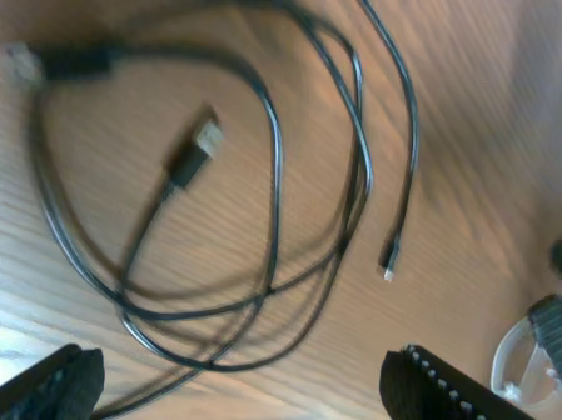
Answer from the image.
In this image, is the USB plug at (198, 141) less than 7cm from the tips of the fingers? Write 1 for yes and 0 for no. 0
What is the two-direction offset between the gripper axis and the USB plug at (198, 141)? 2.1cm left and 2.2cm up
